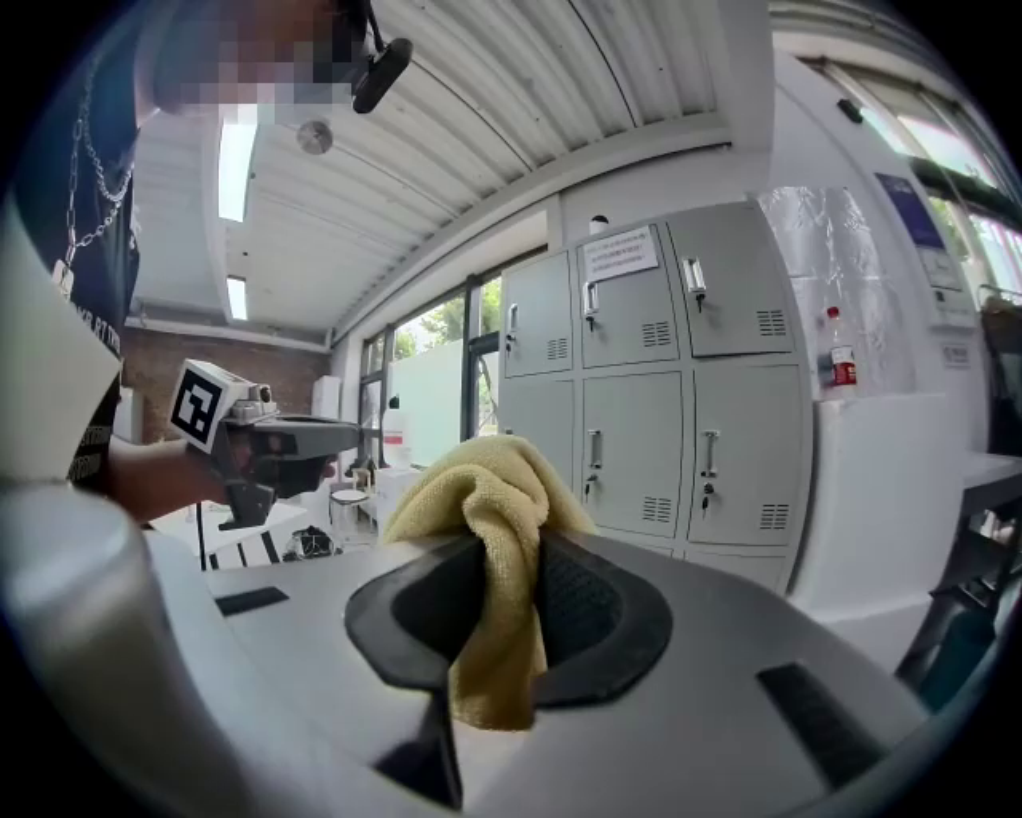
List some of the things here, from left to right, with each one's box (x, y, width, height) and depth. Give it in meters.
1. round stool: [331, 489, 38, 61]; 2.120 m
2. white plastic jug: [382, 396, 30, 72]; 1.802 m
3. gray metal locker: [498, 380, 77, 109]; 0.763 m
4. gray metal locker: [501, 252, 72, 125]; 0.805 m
5. gray metal locker: [576, 227, 103, 140]; 0.614 m
6. gray metal locker: [583, 372, 99, 165]; 0.594 m
7. white paper notice: [583, 227, 75, 56]; 0.605 m

